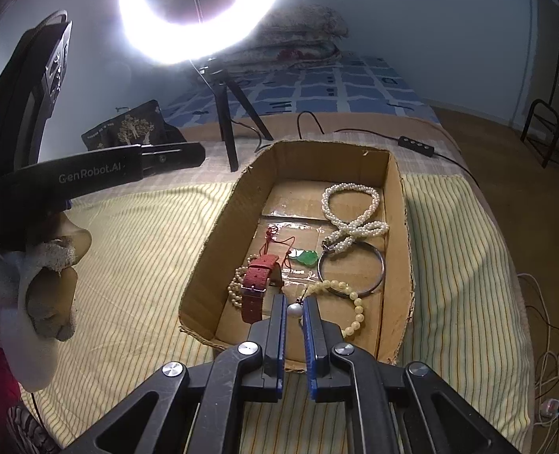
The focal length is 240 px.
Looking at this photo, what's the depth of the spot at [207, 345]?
Around 15.4 cm

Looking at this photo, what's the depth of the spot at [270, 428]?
Around 15.3 cm

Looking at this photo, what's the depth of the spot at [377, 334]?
Around 18.9 cm

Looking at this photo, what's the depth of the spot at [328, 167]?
Around 32.0 cm

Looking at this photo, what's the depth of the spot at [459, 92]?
Around 114.9 cm

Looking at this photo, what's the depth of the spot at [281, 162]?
Around 33.5 cm

